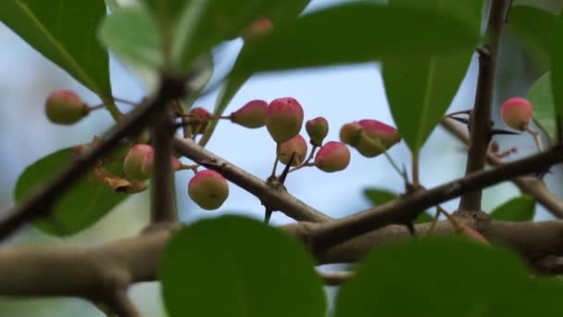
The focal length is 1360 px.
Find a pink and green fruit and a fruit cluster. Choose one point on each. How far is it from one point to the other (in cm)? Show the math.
Pink and green fruit: pixel (283, 119), depth ≈ 44.7 cm
Fruit cluster: pixel (248, 118), depth ≈ 47.6 cm
Offset across the image ≈ 1.2 cm
Depth offset = 47.6 − 44.7 = 2.9 cm
Distance = √(offset across the image² + depth offset²) = √(1.2² + 2.9²) = 3.1 cm
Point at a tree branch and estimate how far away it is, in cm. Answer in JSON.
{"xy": [251, 183], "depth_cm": 46.9}
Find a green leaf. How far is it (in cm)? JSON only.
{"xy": [73, 199], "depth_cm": 52.3}
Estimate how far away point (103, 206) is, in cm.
53.2
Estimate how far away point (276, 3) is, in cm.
33.8
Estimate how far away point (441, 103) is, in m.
0.437
